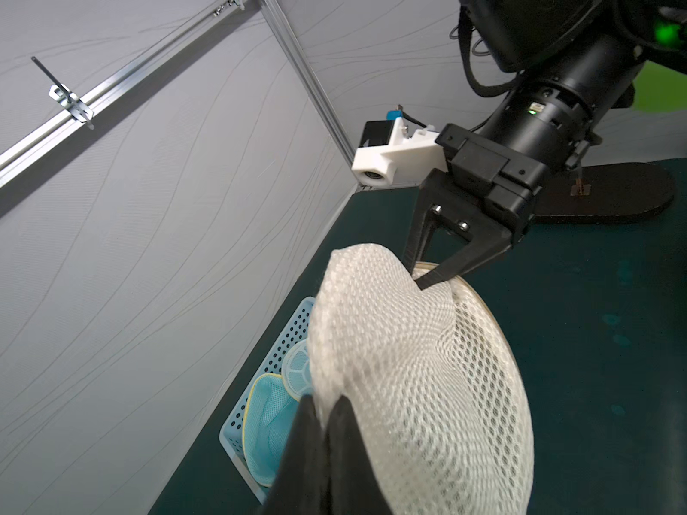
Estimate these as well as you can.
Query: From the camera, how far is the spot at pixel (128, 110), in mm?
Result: 509 millimetres
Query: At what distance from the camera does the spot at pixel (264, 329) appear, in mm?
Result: 785 millimetres
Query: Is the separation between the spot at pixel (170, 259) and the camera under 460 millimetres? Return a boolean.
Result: false
